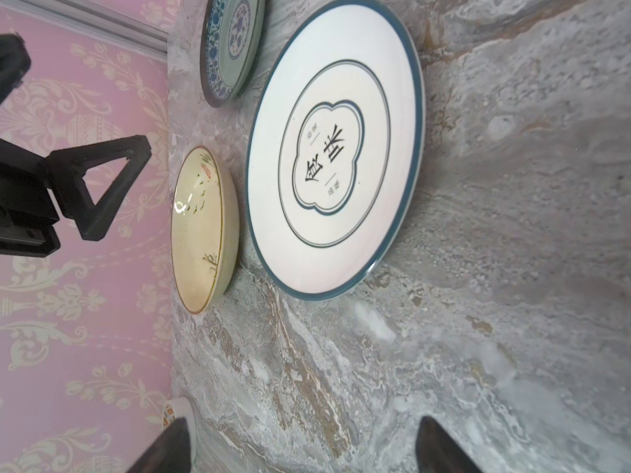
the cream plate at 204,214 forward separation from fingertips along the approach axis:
33.3cm
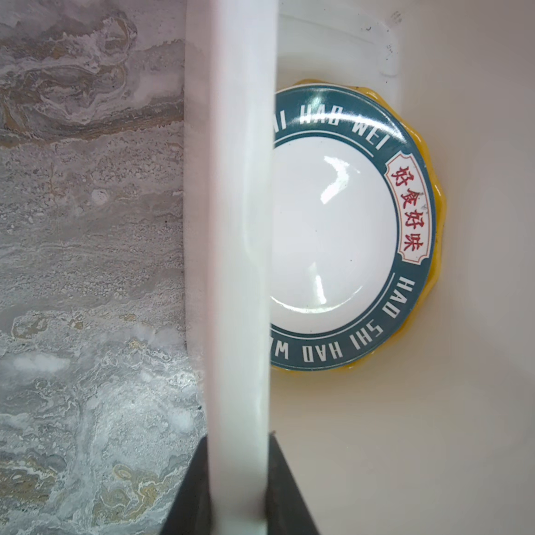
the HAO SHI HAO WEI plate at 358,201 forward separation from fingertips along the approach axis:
16.4cm
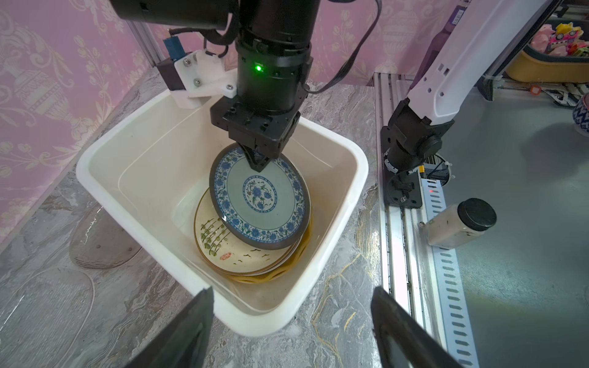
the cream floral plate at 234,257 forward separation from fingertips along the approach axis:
17.3cm
